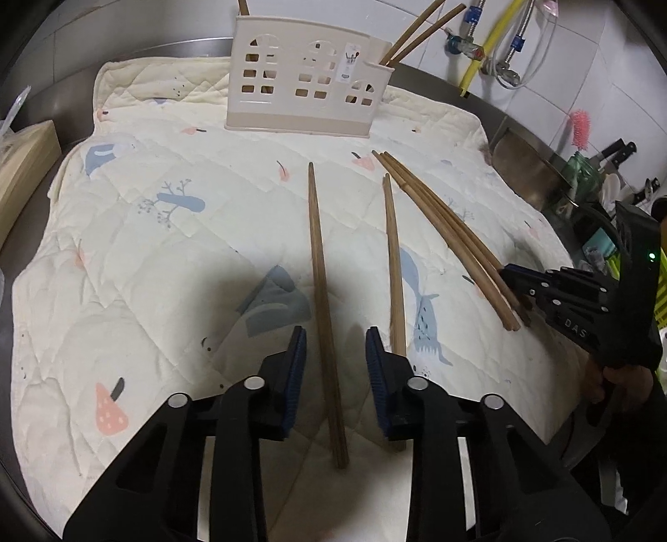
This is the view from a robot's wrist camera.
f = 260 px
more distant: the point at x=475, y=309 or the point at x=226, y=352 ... point at x=475, y=309
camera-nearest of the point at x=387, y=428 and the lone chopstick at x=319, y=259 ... point at x=387, y=428
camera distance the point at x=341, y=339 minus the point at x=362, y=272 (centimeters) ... -3.2
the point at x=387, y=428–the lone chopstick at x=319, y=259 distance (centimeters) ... 11.9
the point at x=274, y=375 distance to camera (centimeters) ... 8.4
